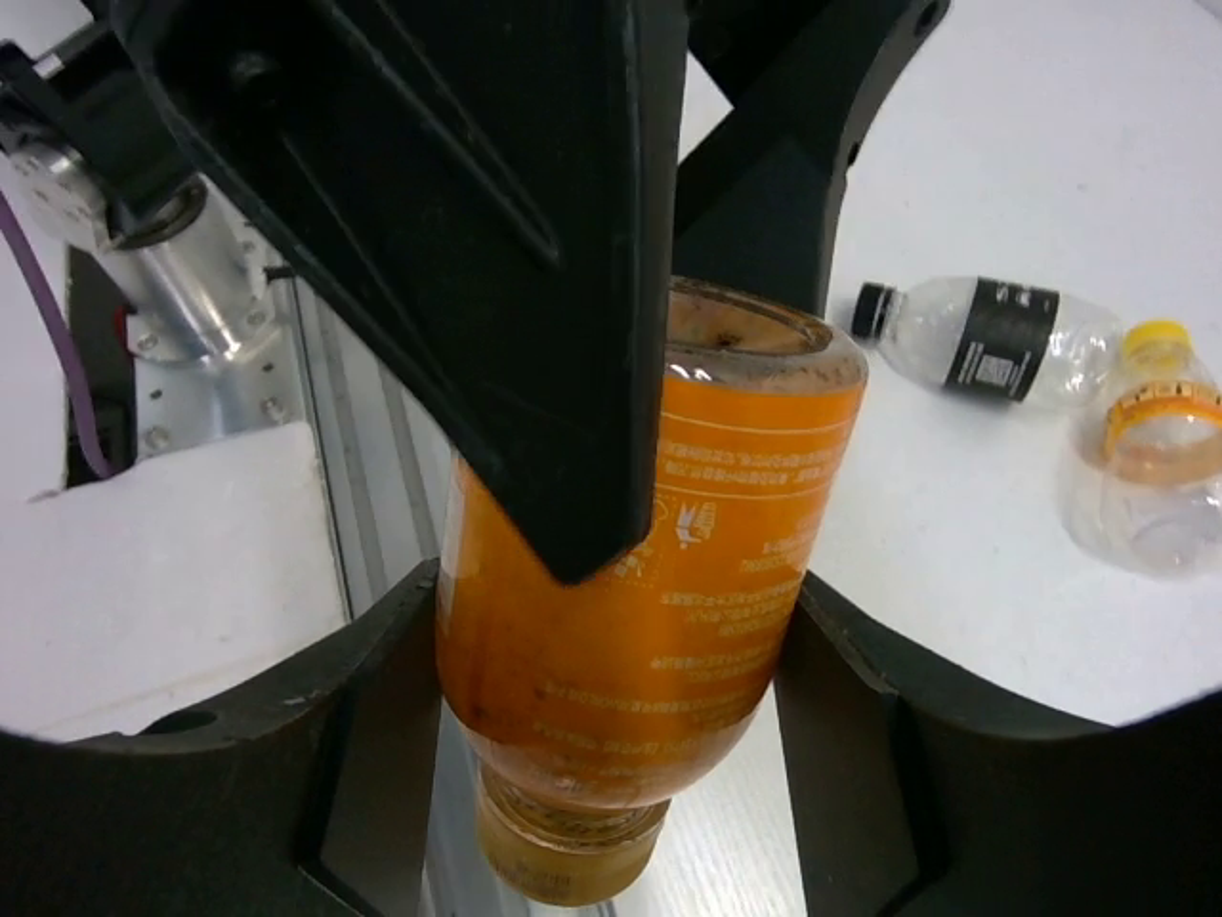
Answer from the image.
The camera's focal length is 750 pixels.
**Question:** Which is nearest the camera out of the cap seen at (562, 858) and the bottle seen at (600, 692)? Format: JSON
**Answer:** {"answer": "bottle"}

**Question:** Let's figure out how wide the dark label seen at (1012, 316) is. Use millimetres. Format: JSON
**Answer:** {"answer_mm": 41}

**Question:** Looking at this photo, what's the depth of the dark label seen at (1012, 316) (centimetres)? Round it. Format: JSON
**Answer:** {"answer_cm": 39}

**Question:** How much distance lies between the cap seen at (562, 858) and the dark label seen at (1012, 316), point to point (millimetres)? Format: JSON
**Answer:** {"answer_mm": 369}

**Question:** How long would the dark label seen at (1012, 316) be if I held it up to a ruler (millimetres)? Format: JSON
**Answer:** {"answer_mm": 59}

